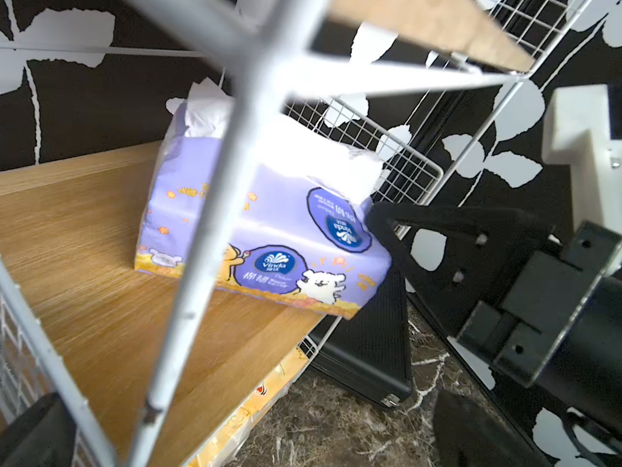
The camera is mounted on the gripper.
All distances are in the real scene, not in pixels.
need distance the point at (x=330, y=152) to the point at (x=571, y=158)
Answer:
124 mm
In terms of depth, which comes first from the camera: the point at (x=472, y=273) or the point at (x=572, y=298)?
Answer:
the point at (x=572, y=298)
What depth would a depth sensor at the camera report for the point at (x=571, y=158)?
Answer:
196 mm
